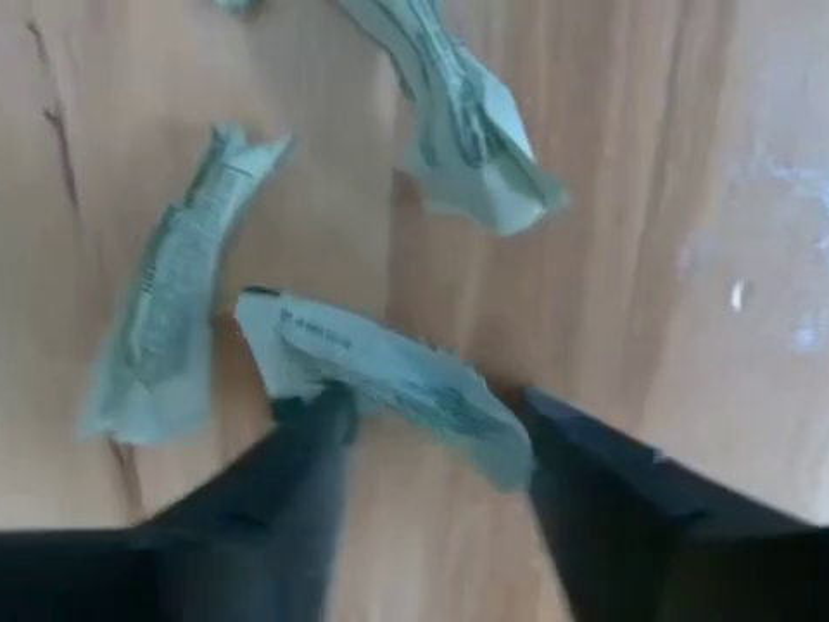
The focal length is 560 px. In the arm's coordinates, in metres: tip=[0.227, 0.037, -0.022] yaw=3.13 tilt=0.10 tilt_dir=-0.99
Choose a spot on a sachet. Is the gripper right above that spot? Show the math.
Sachet: at (341, 346)
Going straight down, the gripper lands at: (438, 409)
Offset right in the picture ≈ -0.016 m
Offset up in the picture ≈ 0.018 m
Picture right, in the arm's axes = (cos(yaw), sin(yaw)) = (cos(3.13), sin(3.13)) = (-1.000, 0.012)
Picture up, in the arm's axes = (-sin(yaw), cos(yaw)) = (-0.012, -1.000)
Move = offset right * picture right + offset up * picture up = -0.016 * (-1.000, 0.012) + 0.018 * (-0.012, -1.000) = (0.016, -0.018) m
New position = tip + move = (0.227, 0.037) + (0.016, -0.018) = (0.243, 0.019) m
Length of the move = sqrt(0.016^2 + (-0.018)^2) = 0.024 m
Lined up (within 0.02 m)? 0.024 >= 0.02, so no
